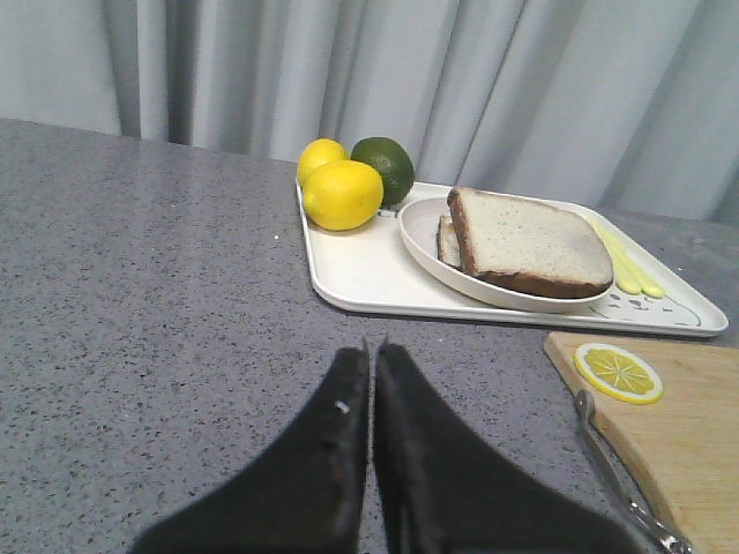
Let me know the depth of the spot at pixel (256, 118). -> 0.694 metres.
Let me know the depth of the spot at pixel (322, 216). -> 0.507 metres.
Let me know the depth of the spot at pixel (334, 124). -> 0.712 metres.
Let me know the depth of the spot at pixel (8, 474). -> 0.249 metres.
Let me know the depth of the spot at pixel (159, 266). -> 0.420 metres.
Let me know the depth of the spot at pixel (562, 346). -> 0.412 metres.
Estimate depth: the spot at pixel (514, 188). -> 0.791 metres.
